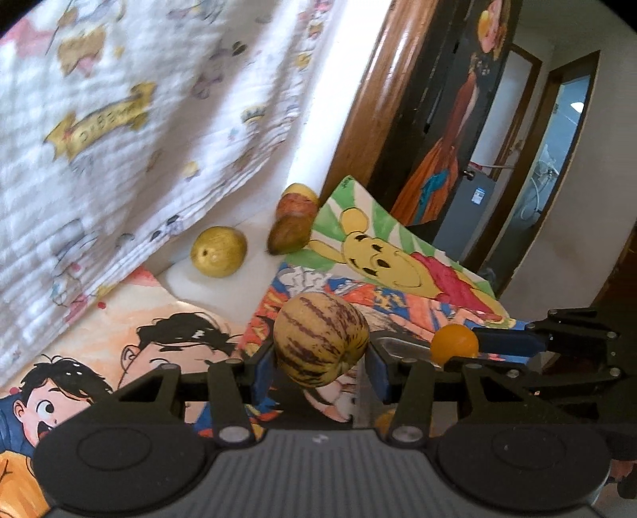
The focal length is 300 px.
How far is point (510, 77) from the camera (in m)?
1.593
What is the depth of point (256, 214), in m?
0.448
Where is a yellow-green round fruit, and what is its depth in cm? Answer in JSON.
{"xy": [219, 251], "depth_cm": 27.6}
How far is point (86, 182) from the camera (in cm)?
11.7
